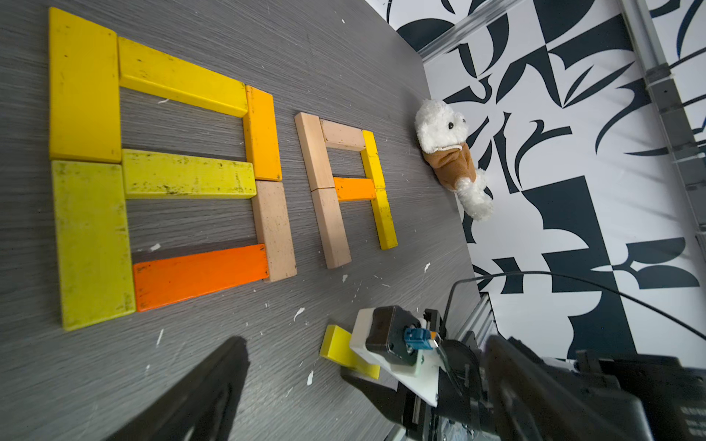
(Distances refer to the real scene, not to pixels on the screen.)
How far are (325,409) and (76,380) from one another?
0.196 metres

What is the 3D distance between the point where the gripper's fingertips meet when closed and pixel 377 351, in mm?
94

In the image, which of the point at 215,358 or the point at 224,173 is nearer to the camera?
the point at 215,358

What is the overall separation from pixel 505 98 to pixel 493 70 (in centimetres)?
8.8

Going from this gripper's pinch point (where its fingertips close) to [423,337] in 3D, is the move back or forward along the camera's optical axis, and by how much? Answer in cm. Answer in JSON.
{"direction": "forward", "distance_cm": 9.7}

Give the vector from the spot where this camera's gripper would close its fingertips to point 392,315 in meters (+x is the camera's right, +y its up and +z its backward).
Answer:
(0.026, -0.024, -0.095)

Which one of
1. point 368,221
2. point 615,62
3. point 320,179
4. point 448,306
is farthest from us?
point 615,62

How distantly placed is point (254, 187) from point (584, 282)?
79.3 centimetres

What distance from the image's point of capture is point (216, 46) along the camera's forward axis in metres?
0.246

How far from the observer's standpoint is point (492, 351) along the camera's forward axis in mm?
90

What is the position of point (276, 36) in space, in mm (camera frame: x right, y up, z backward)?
(-105, 211, -315)

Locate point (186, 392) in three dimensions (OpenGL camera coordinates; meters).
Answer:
(-0.047, -0.046, -0.067)

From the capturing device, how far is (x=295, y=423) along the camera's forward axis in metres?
0.225

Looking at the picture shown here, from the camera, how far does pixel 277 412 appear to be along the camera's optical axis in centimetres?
21.5

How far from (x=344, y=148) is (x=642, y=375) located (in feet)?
1.136

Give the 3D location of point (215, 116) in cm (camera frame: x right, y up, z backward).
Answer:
(-13.4, 8.4, -22.9)

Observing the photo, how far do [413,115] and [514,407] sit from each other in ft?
2.029

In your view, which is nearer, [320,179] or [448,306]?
[320,179]

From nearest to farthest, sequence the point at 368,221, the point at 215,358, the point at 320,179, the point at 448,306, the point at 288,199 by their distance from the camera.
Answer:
the point at 215,358 → the point at 288,199 → the point at 320,179 → the point at 368,221 → the point at 448,306

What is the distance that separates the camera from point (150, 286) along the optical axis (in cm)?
15.9

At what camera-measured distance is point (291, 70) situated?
1.056ft

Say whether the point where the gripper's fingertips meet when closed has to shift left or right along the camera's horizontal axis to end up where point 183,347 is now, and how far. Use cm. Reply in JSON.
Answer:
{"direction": "left", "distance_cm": 12.6}

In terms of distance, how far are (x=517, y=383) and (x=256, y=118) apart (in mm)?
267

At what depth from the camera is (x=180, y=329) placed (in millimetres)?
176

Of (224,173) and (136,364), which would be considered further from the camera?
(224,173)

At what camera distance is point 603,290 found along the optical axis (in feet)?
1.961

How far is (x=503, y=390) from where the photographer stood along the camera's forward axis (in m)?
0.083
